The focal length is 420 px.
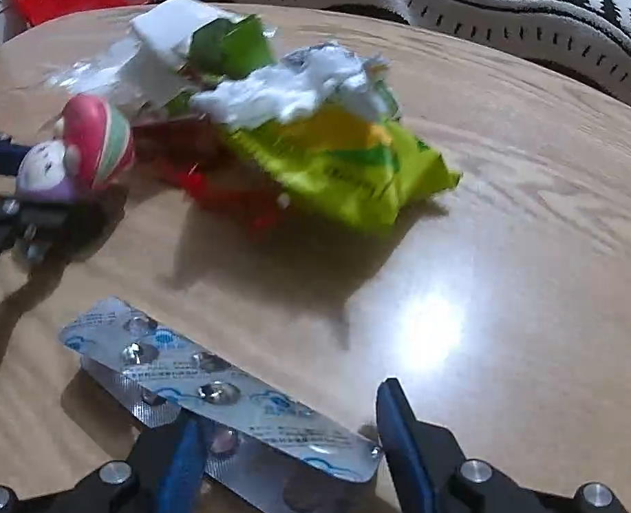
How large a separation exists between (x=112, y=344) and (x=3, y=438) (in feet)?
0.226

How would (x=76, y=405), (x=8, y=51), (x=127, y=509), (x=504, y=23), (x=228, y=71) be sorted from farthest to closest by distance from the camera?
(x=504, y=23) → (x=8, y=51) → (x=228, y=71) → (x=76, y=405) → (x=127, y=509)

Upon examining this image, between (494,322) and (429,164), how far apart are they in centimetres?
7.0

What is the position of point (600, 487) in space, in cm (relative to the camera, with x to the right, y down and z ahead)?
(5.9, 4.5, 6.2)

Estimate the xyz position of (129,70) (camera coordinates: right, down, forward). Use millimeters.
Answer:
(-105, -109, 211)

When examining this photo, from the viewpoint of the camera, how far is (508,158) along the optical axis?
0.225 m

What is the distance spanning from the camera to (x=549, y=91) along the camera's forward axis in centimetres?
29.2

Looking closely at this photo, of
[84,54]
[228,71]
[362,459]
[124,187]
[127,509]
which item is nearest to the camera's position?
[127,509]

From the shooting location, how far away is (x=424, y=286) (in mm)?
165

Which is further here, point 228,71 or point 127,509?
point 228,71

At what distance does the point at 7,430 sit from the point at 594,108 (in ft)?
1.423

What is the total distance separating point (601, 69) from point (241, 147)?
764 mm

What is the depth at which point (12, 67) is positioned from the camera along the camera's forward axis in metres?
0.374

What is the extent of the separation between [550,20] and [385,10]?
0.312 meters

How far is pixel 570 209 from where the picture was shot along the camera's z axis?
7.80 inches

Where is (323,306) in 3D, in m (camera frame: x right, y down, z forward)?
(0.003, 0.019, 0.159)

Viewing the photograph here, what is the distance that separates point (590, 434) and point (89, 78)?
325 millimetres

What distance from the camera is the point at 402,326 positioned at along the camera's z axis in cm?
15.3

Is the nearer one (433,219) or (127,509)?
(127,509)

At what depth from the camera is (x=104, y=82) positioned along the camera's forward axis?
22.1cm

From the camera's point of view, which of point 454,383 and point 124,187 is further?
point 124,187

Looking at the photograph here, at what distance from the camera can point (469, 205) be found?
0.646ft

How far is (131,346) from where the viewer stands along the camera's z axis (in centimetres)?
12.1
